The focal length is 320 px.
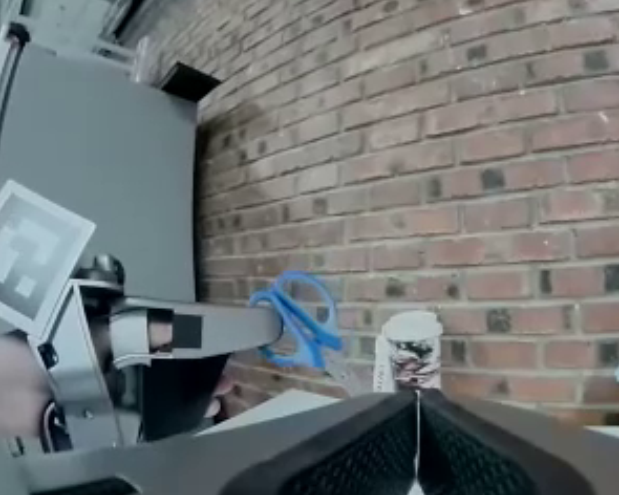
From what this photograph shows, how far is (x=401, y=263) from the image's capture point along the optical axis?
54.8 centimetres

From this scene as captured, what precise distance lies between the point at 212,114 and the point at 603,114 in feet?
3.29

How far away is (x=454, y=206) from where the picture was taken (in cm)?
47.9

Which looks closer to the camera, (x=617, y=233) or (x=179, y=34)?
(x=617, y=233)

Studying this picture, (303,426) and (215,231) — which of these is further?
(215,231)

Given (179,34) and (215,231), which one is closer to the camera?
(215,231)

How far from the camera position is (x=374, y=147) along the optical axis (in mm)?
583

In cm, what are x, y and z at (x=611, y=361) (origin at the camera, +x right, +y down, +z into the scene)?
(42.4, 18.2, 31.2)

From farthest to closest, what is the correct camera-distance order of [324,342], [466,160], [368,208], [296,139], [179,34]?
[179,34] → [296,139] → [368,208] → [466,160] → [324,342]

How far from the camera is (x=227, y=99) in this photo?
36.29 inches

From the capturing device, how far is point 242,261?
0.85 metres

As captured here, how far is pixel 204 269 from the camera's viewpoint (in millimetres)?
983

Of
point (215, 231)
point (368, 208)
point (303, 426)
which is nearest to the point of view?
point (303, 426)

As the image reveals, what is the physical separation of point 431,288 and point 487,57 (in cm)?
42.0

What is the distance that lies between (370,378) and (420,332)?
0.730ft

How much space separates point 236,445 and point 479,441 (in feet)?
0.21

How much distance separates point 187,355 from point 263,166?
66.6 cm

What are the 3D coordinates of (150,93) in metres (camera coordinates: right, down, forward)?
(-0.434, -0.386, 0.796)

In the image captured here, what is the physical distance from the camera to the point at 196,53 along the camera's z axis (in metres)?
1.09

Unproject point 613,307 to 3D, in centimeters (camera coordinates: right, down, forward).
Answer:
(42.2, 9.5, 31.2)

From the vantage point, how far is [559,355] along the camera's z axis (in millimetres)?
367

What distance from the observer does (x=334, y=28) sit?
656 millimetres

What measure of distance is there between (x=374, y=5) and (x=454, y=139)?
383 mm
